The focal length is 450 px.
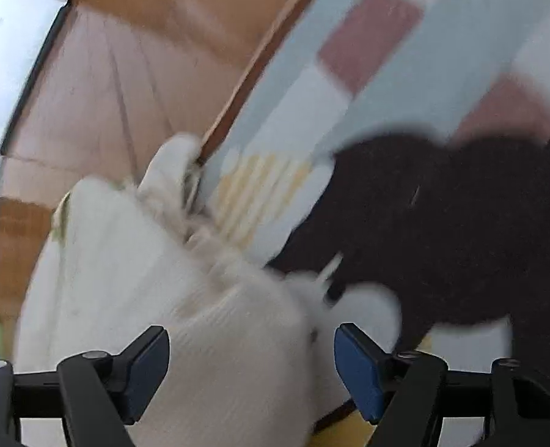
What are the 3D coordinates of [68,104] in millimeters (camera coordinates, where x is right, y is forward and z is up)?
(-428, 856, 253)

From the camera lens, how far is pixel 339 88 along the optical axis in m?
0.268

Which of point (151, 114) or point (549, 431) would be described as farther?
point (151, 114)

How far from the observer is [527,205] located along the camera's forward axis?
16.9 cm

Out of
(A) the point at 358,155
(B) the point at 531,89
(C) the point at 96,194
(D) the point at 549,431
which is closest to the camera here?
(D) the point at 549,431

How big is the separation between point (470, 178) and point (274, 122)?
6.08 inches

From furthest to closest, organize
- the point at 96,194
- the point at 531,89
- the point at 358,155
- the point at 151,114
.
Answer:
the point at 151,114 > the point at 96,194 > the point at 358,155 > the point at 531,89

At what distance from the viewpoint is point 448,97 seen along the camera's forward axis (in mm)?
209

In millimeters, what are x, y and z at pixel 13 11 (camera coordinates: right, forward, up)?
(-824, 1158, 688)

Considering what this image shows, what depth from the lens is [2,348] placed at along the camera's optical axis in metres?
1.006

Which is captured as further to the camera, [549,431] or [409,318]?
[409,318]

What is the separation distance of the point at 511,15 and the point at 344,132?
117mm

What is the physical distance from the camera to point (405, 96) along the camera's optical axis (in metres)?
0.230

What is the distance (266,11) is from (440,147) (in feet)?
0.714

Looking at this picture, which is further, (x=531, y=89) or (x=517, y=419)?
(x=531, y=89)

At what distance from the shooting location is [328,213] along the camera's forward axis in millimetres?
254

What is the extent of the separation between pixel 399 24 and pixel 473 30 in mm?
51

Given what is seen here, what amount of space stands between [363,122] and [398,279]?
0.092 meters

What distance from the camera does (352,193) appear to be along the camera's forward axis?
0.800 ft

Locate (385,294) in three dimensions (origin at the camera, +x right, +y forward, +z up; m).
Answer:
(0.054, 0.214, -0.034)

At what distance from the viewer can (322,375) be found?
0.724 feet

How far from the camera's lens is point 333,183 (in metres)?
0.256
